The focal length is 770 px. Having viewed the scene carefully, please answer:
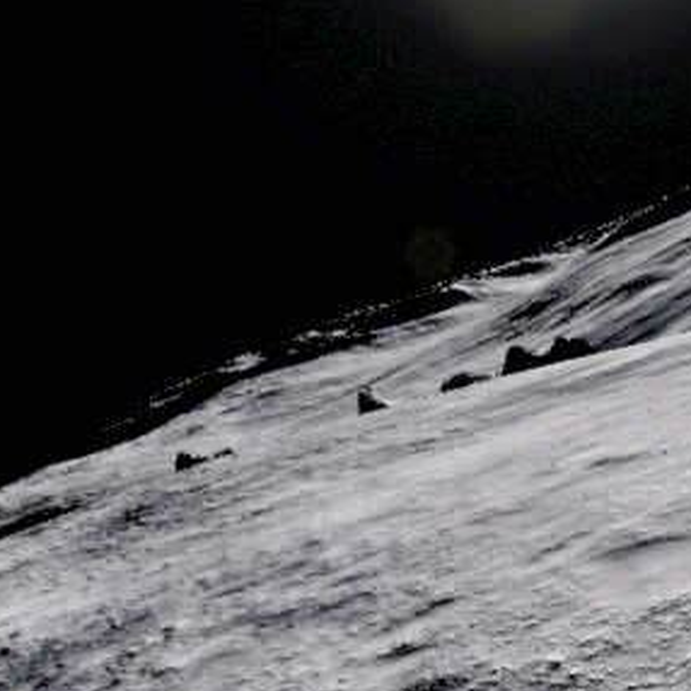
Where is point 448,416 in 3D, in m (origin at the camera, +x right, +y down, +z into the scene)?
(3.76, 2.70, 27.40)

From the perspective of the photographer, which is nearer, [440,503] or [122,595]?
[440,503]

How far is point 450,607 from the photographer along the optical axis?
7.66 metres

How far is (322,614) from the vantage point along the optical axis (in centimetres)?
979

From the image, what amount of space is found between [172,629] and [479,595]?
7.32 metres

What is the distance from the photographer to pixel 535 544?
849cm

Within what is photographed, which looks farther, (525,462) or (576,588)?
(525,462)

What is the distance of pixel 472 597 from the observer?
7637 millimetres

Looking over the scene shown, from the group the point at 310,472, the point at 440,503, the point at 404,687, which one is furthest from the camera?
the point at 310,472

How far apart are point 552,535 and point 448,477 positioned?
727 centimetres

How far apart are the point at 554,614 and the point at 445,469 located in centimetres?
1076

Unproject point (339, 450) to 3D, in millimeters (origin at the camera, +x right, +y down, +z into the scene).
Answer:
(-136, 4366, 30789)

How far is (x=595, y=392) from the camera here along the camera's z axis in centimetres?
1940

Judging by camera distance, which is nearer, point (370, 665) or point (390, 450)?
point (370, 665)

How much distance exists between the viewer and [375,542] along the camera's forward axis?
1273 centimetres

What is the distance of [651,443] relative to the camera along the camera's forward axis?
36.0 feet

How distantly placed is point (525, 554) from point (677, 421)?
483 cm

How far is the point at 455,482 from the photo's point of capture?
586 inches

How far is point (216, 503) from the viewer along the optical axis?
3105cm

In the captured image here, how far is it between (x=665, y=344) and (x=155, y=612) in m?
17.6

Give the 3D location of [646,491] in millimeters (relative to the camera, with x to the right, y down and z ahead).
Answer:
(3434, 1701, 8487)

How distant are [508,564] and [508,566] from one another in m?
0.09

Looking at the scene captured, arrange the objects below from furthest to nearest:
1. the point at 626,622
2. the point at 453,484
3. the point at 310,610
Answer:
1. the point at 453,484
2. the point at 310,610
3. the point at 626,622
